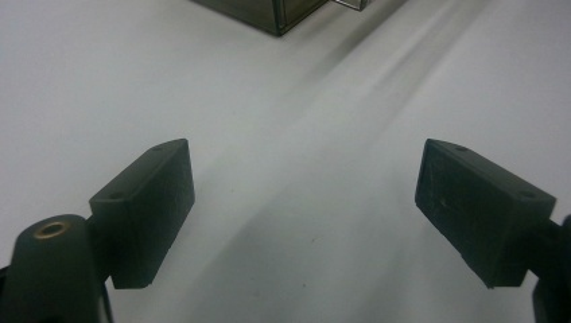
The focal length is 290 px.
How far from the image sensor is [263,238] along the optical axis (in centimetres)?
11.5

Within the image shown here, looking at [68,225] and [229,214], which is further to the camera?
[229,214]

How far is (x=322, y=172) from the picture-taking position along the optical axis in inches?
5.09

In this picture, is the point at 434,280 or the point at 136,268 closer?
the point at 136,268

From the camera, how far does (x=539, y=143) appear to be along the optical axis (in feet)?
0.417

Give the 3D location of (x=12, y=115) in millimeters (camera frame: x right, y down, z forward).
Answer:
(-161, -28, 172)

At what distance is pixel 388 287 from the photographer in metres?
0.101

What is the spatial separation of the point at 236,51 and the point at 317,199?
4.53 inches

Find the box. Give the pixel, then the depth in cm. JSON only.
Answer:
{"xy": [276, 16], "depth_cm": 17.4}

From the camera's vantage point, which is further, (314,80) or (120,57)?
(120,57)

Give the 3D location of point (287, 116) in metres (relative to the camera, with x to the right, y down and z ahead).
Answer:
(0.001, -0.023, 0.150)

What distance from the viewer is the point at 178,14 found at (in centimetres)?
21.9

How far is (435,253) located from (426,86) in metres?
0.089

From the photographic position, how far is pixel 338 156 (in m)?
0.133

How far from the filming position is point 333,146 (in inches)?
5.38

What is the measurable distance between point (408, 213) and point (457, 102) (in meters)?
0.068

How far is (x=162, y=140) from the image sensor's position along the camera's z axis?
14.9 cm
